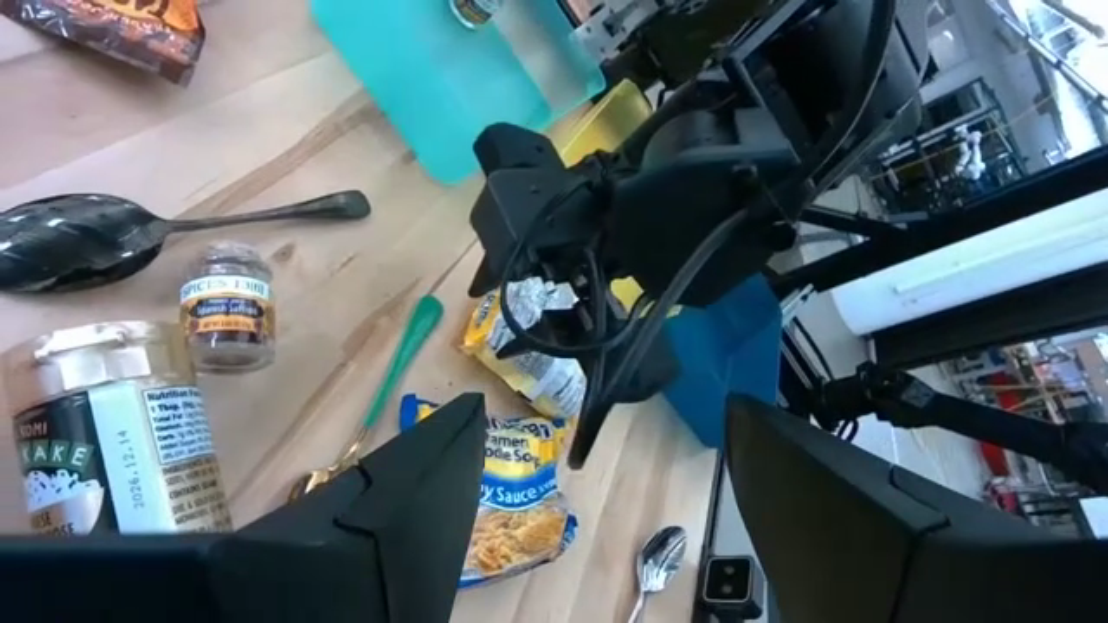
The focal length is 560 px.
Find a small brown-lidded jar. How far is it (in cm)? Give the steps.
Position in the image: (229, 321)
Endpoints: (227, 243), (227, 372)
Size in the image = 372 - 243 = 129 px
True size ~ 6.4 cm
Distance = focal length * true size / size in the image = 560 * 6.4 / 129 = 27.8 cm
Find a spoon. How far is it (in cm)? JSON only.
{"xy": [82, 239], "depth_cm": 24.8}
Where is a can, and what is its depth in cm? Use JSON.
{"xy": [106, 405], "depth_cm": 19.9}
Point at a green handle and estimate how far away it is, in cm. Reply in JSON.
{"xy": [425, 319], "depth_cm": 39.0}
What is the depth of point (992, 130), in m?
3.896
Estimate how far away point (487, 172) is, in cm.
34.1
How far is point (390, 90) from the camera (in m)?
0.415
